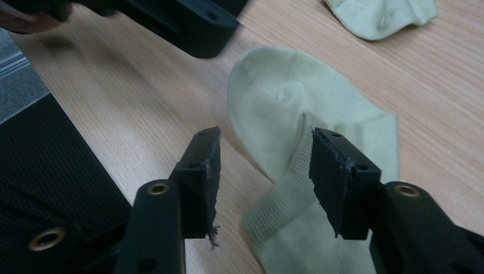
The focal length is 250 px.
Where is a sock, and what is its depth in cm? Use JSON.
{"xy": [373, 18], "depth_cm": 17.8}
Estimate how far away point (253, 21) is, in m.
0.19
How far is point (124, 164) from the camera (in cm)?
14.0
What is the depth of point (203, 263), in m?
0.12
